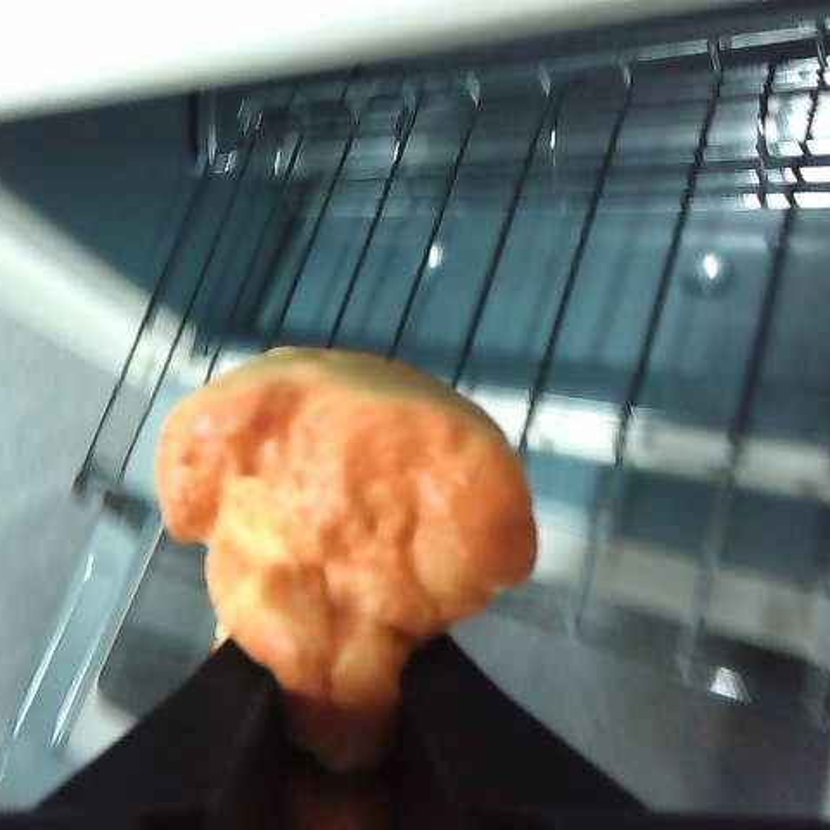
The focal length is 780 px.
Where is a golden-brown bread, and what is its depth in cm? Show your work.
Position in the image: (357, 500)
Edge pixels: (220, 617), (505, 442)
Apparent span = sqrt((505 - 220)^2 + (617 - 442)^2) = 334 px
Actual span: about 3.9 cm
Depth = focal length * actual span / apparent span = 780 * 3.9 / 334 = 9.1 cm
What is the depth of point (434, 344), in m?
0.29
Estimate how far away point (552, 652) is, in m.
0.24
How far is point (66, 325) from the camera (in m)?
0.30
